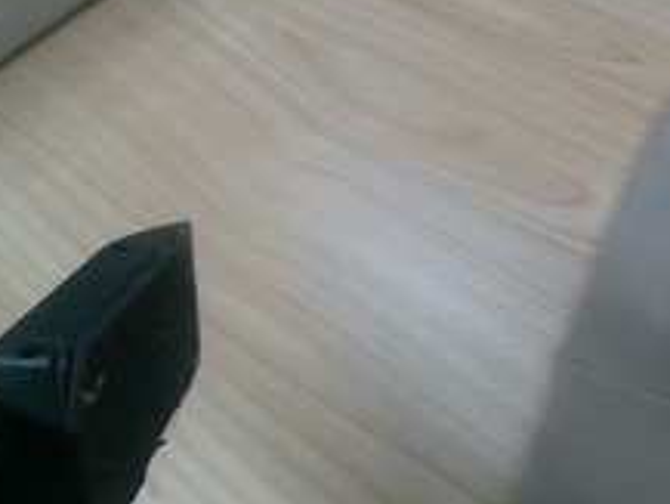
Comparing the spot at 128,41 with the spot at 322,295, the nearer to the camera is the spot at 322,295.
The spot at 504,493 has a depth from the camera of 17 centimeters.
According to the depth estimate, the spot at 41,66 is 29 centimeters from the camera.
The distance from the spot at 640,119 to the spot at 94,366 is 21 centimeters.
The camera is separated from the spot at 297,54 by 27 centimeters.
